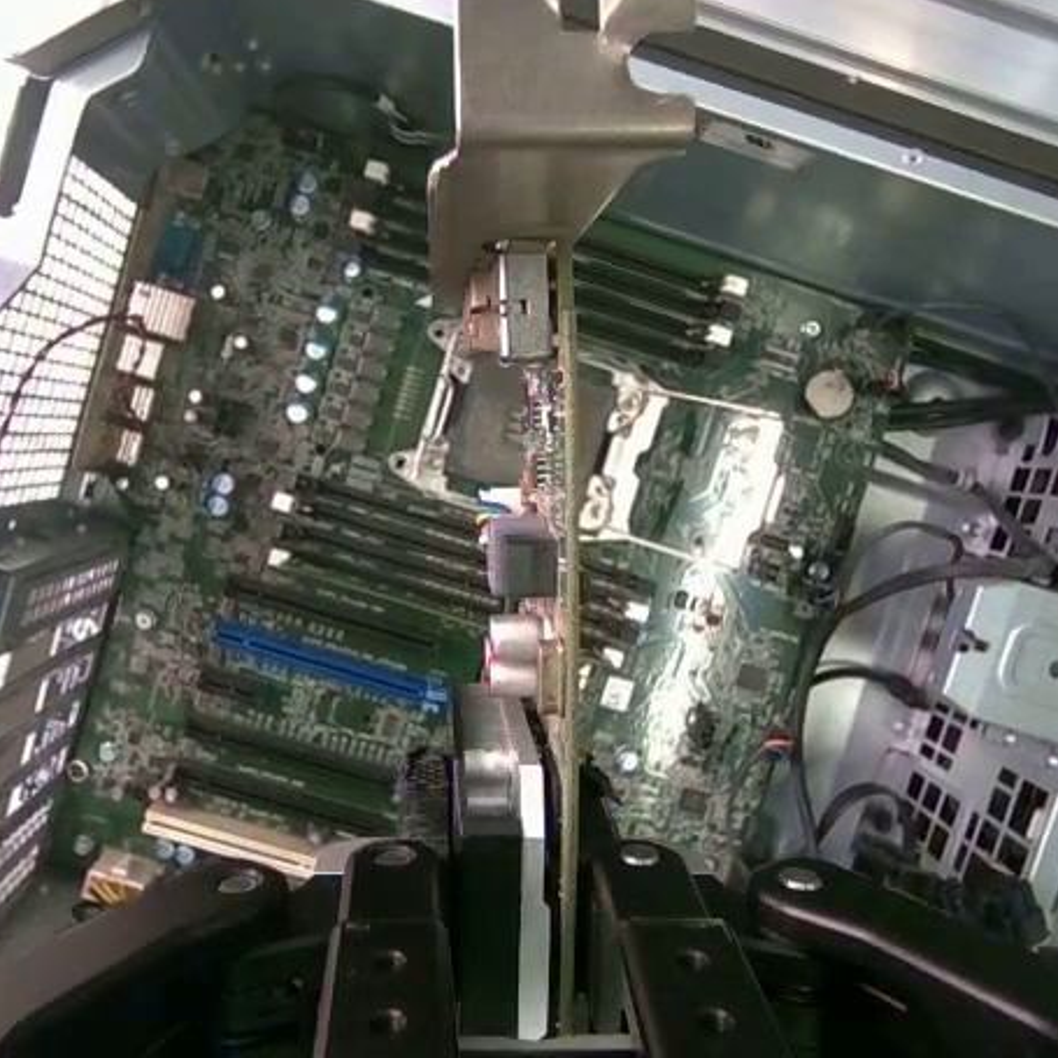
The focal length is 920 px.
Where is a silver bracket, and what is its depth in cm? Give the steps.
Location: (559, 126)
Edges: (456, 143), (689, 143)
Span in pixels = 689 - 456 = 233 px
Physical span ≈ 2.6 cm
Distance = focal length · physical span / span in pixels = 920 · 2.6 / 233 = 10.3 cm
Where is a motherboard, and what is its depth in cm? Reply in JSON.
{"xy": [319, 475], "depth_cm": 37.4}
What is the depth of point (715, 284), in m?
0.363
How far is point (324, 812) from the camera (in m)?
0.383
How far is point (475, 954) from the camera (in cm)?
11.5
